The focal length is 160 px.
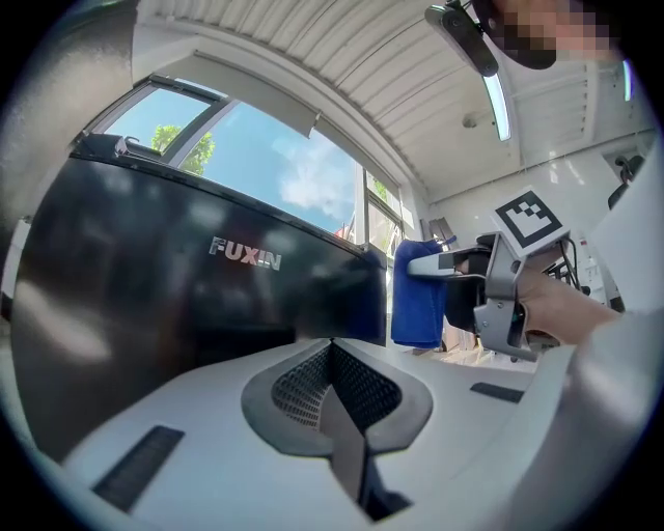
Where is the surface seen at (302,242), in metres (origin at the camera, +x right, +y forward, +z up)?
(-0.026, 0.141, 0.019)

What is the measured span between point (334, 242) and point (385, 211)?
229.9 cm

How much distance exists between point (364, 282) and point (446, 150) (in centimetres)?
329.4

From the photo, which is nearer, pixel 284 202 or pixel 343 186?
pixel 284 202

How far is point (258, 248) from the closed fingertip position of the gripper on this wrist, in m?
0.090

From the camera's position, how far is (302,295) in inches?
5.22

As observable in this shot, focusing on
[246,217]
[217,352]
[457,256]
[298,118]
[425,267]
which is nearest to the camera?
[217,352]

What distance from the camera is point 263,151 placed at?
3.496 feet

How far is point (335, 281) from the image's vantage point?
16.0cm

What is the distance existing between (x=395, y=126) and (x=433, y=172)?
1.259 metres

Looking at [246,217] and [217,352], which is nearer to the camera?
[217,352]

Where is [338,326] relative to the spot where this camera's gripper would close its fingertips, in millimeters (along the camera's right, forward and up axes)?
(1, 44, -12)

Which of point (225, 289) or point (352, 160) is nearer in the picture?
point (225, 289)

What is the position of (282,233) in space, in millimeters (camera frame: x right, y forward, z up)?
(-41, 130, 25)

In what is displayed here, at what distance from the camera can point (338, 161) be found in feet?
5.629

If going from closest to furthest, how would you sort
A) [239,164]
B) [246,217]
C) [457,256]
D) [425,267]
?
[246,217], [457,256], [425,267], [239,164]

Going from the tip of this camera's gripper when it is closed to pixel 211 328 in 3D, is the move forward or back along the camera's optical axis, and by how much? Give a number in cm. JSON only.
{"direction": "back", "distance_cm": 2.7}

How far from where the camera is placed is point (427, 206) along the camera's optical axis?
2.863 m

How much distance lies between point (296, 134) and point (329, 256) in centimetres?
179.6

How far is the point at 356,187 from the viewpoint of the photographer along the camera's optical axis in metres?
1.841

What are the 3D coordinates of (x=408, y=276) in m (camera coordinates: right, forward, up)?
(0.107, 0.202, -0.018)

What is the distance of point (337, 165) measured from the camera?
1684 millimetres

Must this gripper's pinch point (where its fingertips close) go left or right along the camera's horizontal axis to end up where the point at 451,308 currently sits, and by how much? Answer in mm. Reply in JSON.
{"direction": "right", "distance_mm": 152}

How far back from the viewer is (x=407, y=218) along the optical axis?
7.563ft

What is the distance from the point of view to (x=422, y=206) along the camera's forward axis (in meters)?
2.574

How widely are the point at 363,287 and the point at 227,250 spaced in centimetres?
15.1

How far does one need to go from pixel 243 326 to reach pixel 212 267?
4.6 centimetres
